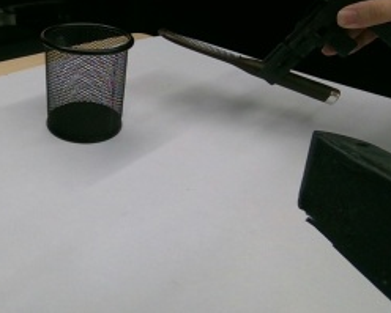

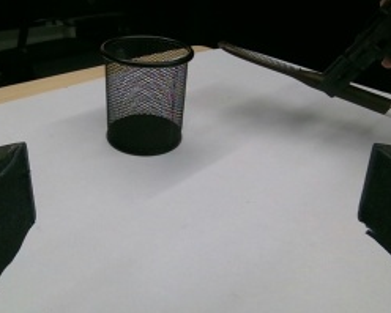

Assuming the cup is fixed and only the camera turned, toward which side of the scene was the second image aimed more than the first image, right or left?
left
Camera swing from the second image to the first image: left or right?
right
